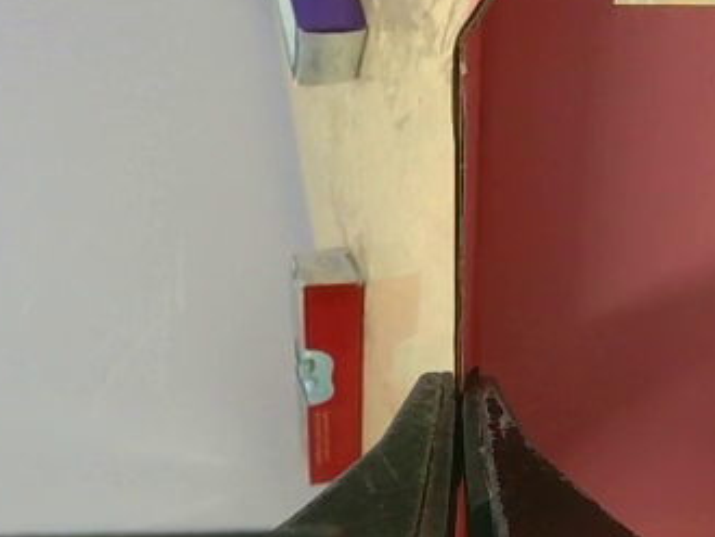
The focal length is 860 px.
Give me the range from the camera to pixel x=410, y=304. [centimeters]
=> 47.8 centimeters
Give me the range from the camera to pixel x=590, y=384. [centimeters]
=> 15.4 centimeters
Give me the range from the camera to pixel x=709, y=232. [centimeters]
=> 14.0 centimeters
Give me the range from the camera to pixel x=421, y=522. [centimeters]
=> 8.2 centimeters
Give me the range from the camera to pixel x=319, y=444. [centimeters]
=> 65.1 centimeters
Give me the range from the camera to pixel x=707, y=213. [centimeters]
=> 13.8 centimeters
